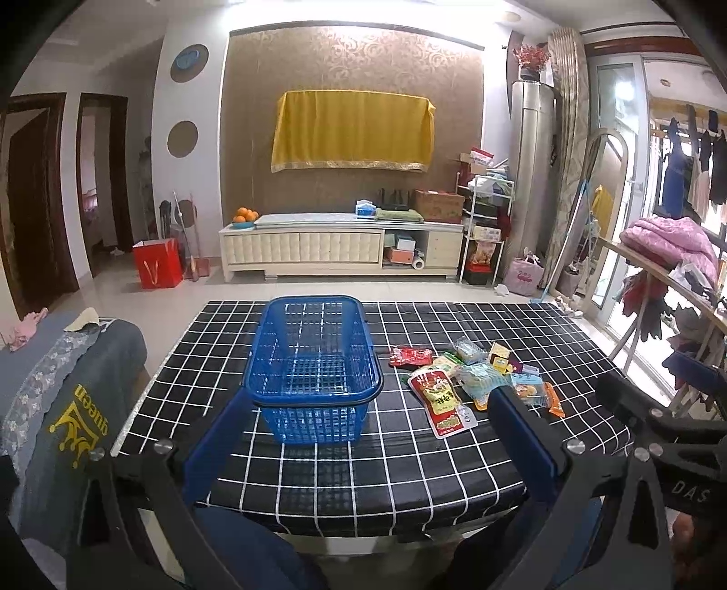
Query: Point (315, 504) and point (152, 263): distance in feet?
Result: 7.0 ft
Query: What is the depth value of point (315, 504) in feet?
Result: 1.0 ft
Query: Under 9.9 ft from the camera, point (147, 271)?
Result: yes
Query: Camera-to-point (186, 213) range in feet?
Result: 6.0 ft
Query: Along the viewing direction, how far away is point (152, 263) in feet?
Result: 5.3 ft
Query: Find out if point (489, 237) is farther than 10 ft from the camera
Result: no
